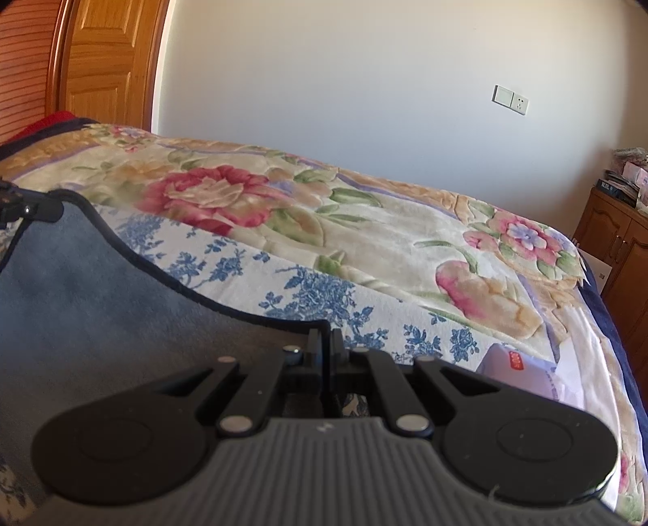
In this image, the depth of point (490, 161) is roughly 1175 mm.
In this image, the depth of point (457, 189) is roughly 1285 mm.
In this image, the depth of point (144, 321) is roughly 178 mm.
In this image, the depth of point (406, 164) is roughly 1307 mm.
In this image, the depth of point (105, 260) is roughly 189 mm.
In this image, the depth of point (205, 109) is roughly 1435 mm.
